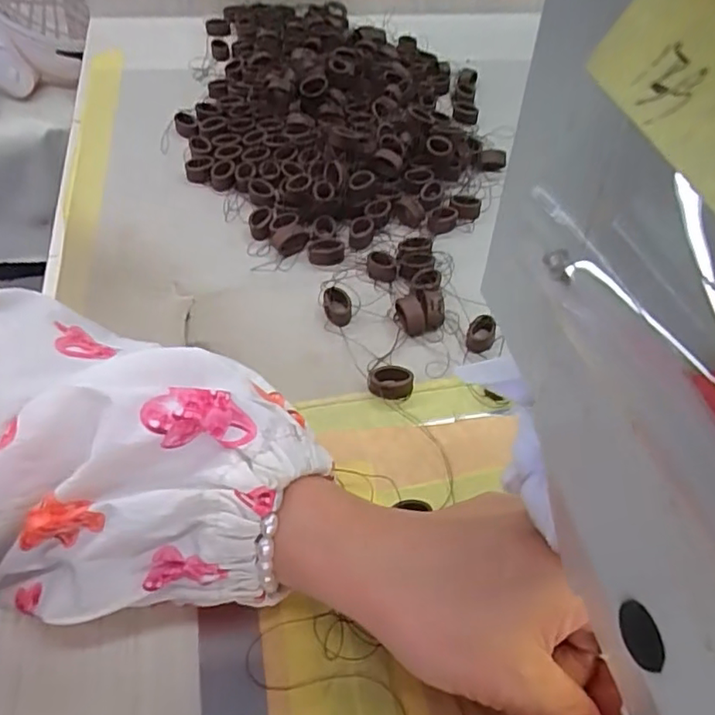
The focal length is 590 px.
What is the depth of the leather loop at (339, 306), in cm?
32.2
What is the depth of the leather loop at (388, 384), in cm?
29.3
